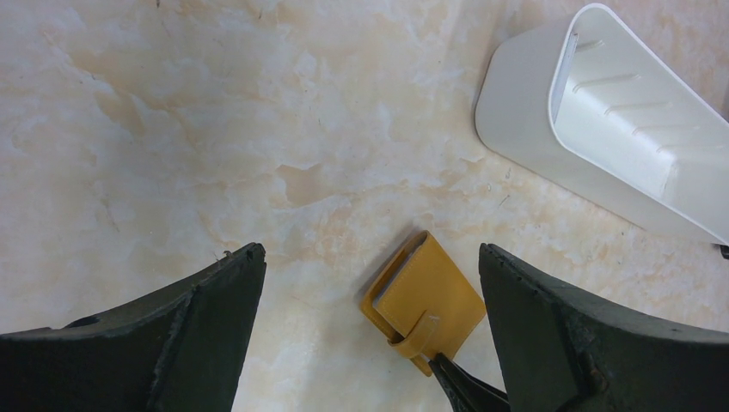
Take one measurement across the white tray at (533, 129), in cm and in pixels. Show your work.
Real size ≈ 13.4 cm
Edge pixels: (585, 199), (658, 57)
Size in pixels = √((658 − 585)² + (199 − 57)²) = 160 px
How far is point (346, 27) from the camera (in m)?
0.257
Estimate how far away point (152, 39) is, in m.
0.208
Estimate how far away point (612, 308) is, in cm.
8.5
